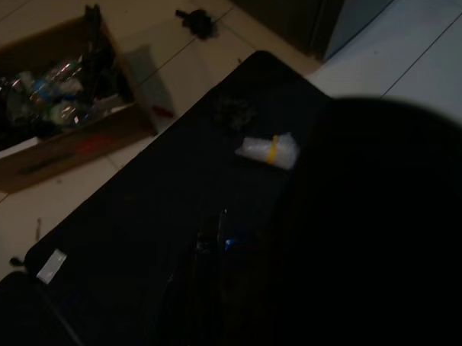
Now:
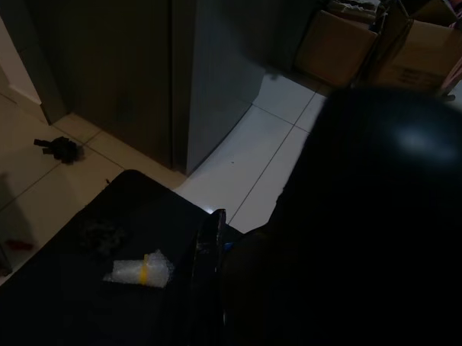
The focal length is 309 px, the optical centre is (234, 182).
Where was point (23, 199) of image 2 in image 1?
[164, 70]
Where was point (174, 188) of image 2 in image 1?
[307, 75]
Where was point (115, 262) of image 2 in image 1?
[246, 138]
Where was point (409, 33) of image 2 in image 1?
out of view
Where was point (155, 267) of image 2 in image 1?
[284, 148]
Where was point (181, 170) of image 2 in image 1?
[316, 55]
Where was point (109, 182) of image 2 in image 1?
[241, 62]
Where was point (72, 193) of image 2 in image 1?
[206, 70]
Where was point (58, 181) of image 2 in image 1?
[194, 56]
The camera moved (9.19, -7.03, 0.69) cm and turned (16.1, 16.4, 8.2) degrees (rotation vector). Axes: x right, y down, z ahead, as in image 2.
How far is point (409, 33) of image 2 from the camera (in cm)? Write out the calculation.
Match in image 1: out of view, so can't triangulate
Estimated depth ≈ 105.5 cm
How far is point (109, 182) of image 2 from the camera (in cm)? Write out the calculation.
Match in image 1: (241, 62)
Lens distortion: small
Corrected for the turn = (241, 62) rotated by (-16.1, -16.4, -8.2) degrees = (142, 158)
Parallax in x = 142 − 109 = 33 px
Pixels from centre = 142 − 234 = -92 px
Depth = (focal length × move right − pixels from centre × move ahead) ÷ parallax = (309 × 9.19 − (-92) × 0.69) ÷ 33 = (2839.71 − (-63.48)) ÷ 33 = 2903.19 ÷ 33 = 88.0 cm
